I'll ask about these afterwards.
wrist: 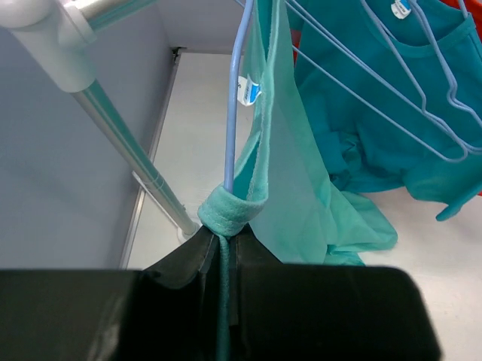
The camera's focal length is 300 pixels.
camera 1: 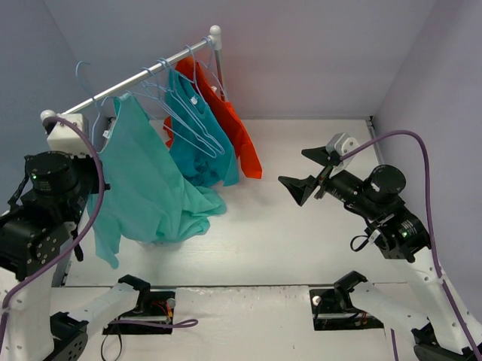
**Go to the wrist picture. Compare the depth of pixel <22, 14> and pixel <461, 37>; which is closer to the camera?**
Pixel <22, 14>.

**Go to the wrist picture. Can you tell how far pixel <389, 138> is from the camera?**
About 51 cm.

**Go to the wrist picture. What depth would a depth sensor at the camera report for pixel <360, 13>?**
About 42 cm.

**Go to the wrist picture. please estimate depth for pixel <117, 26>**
About 51 cm.

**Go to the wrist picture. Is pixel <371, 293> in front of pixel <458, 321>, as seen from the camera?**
Yes.

